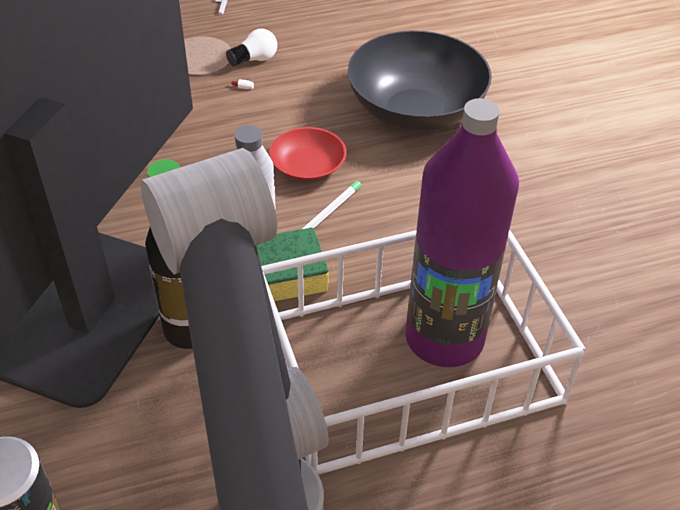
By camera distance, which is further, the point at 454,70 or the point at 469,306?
the point at 454,70

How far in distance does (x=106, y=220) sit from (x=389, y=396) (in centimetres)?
42.1

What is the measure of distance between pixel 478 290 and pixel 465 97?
0.458 metres

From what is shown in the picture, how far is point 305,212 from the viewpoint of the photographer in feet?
3.692

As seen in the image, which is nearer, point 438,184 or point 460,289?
point 438,184

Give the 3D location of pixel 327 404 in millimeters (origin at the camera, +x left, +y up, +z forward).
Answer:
(13, -154, 935)

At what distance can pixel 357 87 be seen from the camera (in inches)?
48.98

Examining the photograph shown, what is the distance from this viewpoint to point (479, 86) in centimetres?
124.8

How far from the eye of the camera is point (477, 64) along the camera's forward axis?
4.132ft

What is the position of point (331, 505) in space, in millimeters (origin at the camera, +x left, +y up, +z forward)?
(8, -237, 859)

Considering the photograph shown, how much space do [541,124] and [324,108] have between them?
30.0 cm

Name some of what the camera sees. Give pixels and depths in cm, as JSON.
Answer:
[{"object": "plug", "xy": [244, 84], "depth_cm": 128.5}, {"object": "bottle", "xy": [460, 240], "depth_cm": 82.7}]

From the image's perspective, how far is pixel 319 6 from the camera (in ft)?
4.732

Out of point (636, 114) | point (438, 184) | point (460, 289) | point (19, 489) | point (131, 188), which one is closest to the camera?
point (19, 489)

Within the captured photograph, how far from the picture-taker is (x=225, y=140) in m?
1.217

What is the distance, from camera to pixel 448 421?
885 mm

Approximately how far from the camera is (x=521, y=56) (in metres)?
1.359

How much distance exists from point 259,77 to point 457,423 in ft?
2.054
